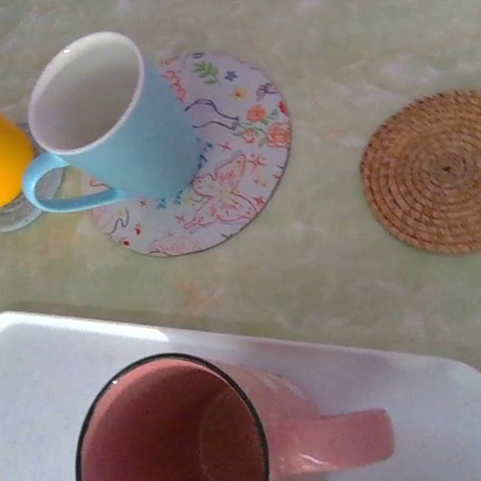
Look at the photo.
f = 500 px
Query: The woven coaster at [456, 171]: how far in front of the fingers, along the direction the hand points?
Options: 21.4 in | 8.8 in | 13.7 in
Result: 8.8 in
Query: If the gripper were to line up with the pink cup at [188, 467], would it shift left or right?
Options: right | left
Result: left
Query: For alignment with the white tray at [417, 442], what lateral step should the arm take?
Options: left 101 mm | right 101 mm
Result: right 101 mm
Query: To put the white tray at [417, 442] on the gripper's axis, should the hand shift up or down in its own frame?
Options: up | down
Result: down
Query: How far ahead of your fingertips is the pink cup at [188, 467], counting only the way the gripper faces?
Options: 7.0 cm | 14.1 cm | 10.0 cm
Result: 14.1 cm
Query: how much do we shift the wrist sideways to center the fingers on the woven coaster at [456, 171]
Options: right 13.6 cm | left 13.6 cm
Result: right 13.6 cm
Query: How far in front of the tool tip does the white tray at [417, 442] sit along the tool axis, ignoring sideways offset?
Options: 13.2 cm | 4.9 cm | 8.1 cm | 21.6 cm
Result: 13.2 cm
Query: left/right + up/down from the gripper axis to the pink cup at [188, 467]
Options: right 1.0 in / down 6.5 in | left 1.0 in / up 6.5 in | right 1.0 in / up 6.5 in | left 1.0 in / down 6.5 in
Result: left 1.0 in / down 6.5 in
